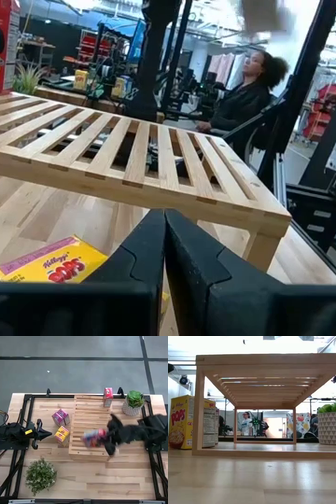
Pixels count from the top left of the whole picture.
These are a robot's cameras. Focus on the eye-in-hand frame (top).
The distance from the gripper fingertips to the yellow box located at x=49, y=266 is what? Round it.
about 11 centimetres
